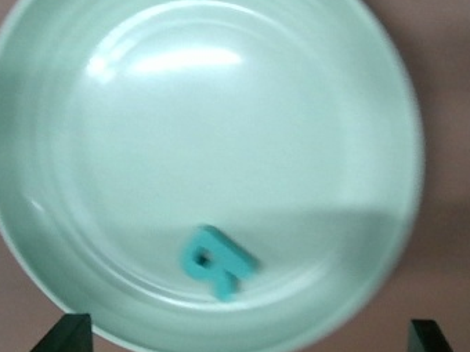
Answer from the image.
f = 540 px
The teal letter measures 3.3cm across.
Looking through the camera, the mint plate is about 25.3cm away.
